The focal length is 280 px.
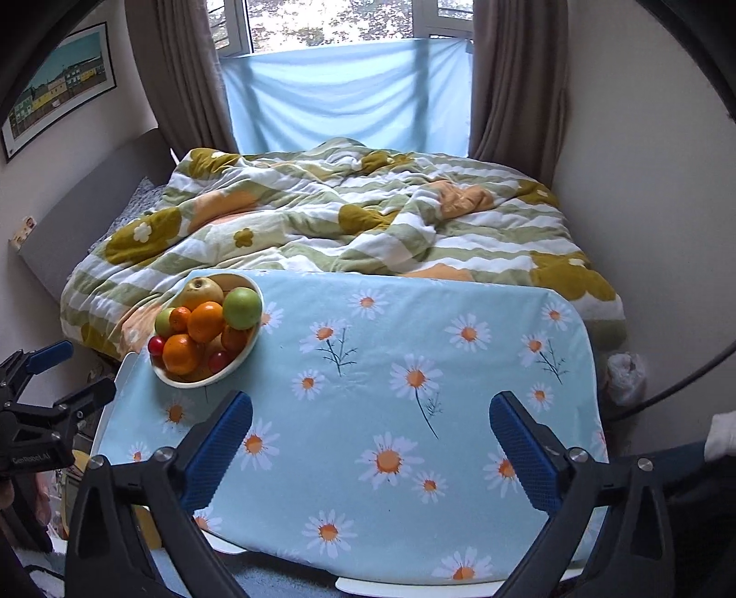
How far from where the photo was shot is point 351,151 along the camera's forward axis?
3.598ft

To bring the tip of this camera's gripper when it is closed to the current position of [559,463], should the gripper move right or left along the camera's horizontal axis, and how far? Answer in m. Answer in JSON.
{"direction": "right", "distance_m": 0.055}

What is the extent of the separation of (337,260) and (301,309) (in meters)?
0.279

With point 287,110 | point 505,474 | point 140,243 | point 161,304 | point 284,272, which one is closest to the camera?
point 505,474

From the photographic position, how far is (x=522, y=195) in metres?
0.893

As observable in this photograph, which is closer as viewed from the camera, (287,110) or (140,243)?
(140,243)

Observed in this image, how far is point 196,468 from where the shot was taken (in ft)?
0.208

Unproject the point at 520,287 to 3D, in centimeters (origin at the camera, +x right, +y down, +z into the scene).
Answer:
(24.2, -4.3, 40.6)

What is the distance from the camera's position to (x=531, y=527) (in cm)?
20.0

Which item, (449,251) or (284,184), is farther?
(284,184)

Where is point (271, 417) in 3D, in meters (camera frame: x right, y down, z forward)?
(-0.115, 0.122, 0.305)

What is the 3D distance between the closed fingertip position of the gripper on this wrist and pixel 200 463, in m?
0.082

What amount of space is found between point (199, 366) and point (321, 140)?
1.448 meters

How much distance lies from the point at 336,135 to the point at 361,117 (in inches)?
6.77

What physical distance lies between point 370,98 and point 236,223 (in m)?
0.989

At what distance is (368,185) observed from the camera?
982 millimetres

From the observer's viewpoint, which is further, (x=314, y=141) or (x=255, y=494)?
(x=314, y=141)

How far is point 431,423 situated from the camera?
29.3 cm

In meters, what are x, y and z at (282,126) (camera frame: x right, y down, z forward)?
(-0.489, -1.061, 1.285)

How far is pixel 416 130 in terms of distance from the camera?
125.7 centimetres

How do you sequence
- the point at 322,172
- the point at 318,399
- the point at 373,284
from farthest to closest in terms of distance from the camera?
the point at 322,172, the point at 373,284, the point at 318,399

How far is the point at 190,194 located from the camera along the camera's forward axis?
0.904 m

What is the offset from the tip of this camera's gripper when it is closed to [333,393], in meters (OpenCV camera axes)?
(-0.043, 0.056, 0.193)

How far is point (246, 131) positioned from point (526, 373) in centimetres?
175.1

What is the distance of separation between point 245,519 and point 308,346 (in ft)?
0.771

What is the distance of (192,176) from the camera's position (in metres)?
0.916

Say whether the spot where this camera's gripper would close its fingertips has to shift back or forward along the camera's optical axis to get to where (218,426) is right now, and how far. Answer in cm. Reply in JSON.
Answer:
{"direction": "back", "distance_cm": 4.6}
